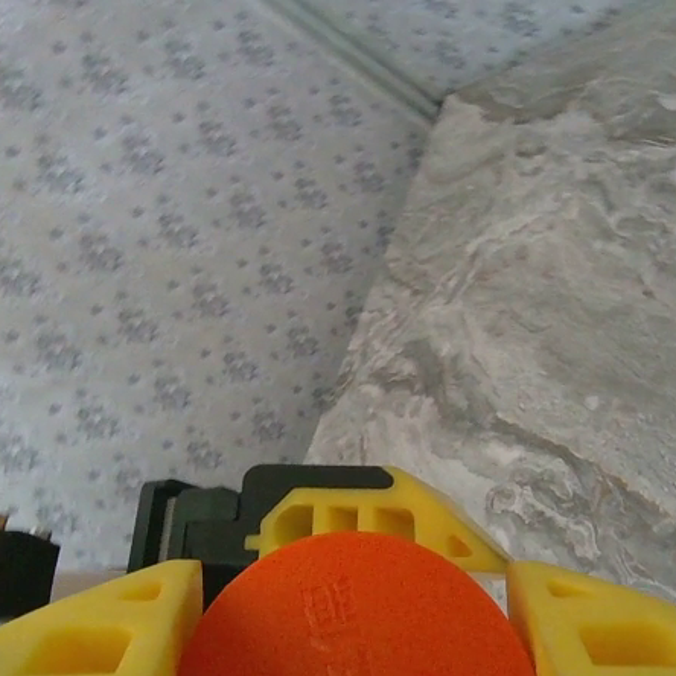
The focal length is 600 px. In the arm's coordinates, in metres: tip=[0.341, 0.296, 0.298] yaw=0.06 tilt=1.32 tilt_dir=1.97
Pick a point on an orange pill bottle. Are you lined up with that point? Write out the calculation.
Orange pill bottle: pixel (355, 641)
Where the gripper would land if it went straight down: (354, 591)
Offset right in the picture ≈ 0.009 m
Offset up in the picture ≈ -0.011 m
Picture right, in the arm's axes = (cos(yaw), sin(yaw)) = (cos(0.06), sin(0.06)) = (0.998, 0.060)
Picture up, in the arm's axes = (-sin(yaw), cos(yaw)) = (-0.060, 0.998)
Move = offset right × picture right + offset up × picture up = 0.009 × (0.998, 0.060) + (-0.011) × (-0.060, 0.998) = (0.010, -0.010) m
New position = tip + move = (0.341, 0.296) + (0.010, -0.010) = (0.351, 0.286) m
Distance to move = √(0.010² + (-0.010)²) = 0.014 m
Lined up (within 0.02 m)? 0.014 < 0.02, so yes
